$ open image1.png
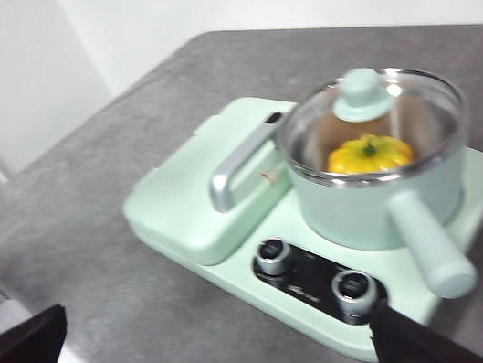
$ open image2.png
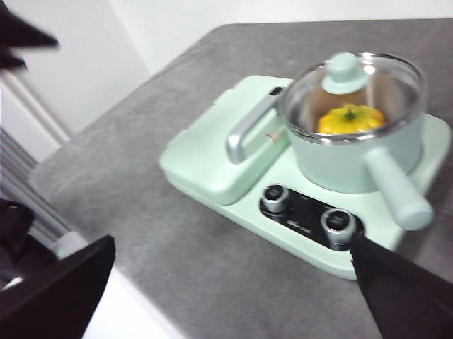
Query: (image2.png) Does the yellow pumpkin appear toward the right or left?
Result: Right
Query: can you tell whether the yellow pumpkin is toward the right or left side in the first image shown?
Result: Right
